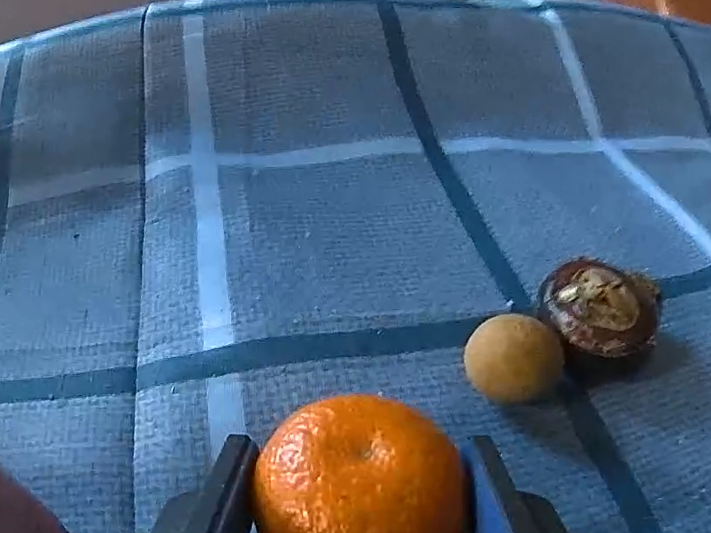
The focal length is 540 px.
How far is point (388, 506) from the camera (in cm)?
9.4
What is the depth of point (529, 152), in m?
0.248
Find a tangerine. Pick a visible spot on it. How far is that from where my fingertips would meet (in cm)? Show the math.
Where the fingertips would meet: at (352, 450), depth ≈ 13.1 cm
Tangerine: at (356, 482), depth ≈ 9.7 cm
Ahead = object depth - fingertip depth = 9.7 - 13.1 = -3.4 cm
Right of the fingertips ≈ 0.1 cm
Down from the fingertips ≈ -0.3 cm
Distance = sqrt(ahead^2 + right^2 + down^2) = sqrt((-3.4)^2 + 0.1^2 + (-0.3)^2) = 3.4 cm
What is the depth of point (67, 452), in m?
0.139
